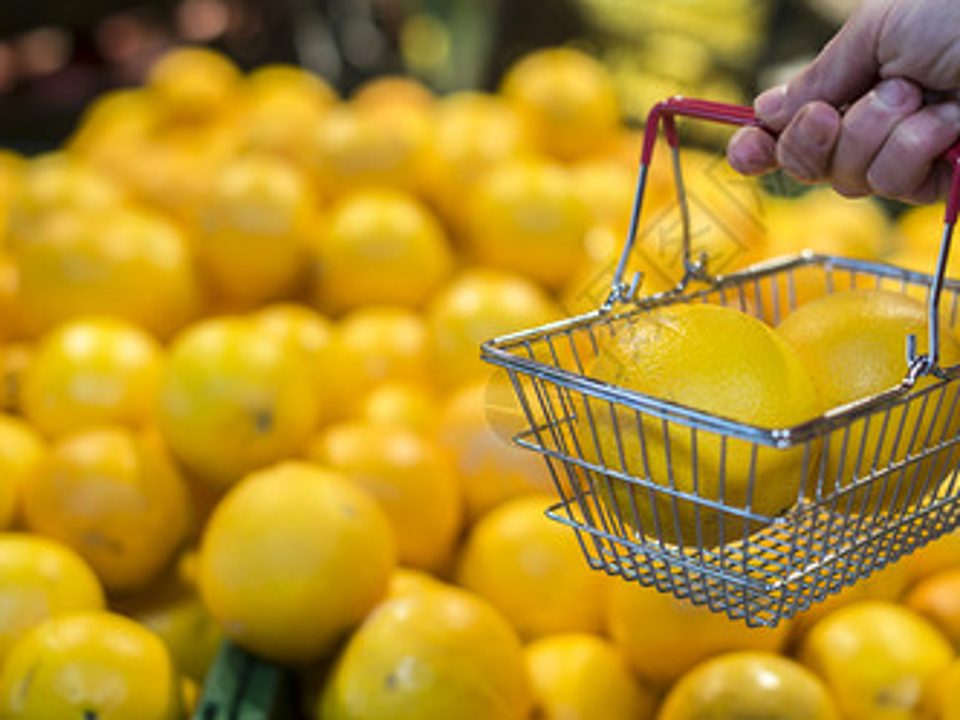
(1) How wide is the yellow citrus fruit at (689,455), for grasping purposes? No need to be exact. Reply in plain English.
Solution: It's about 6 centimetres across.
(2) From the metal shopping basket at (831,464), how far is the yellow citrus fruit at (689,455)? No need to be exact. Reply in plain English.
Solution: Close to 4 centimetres.
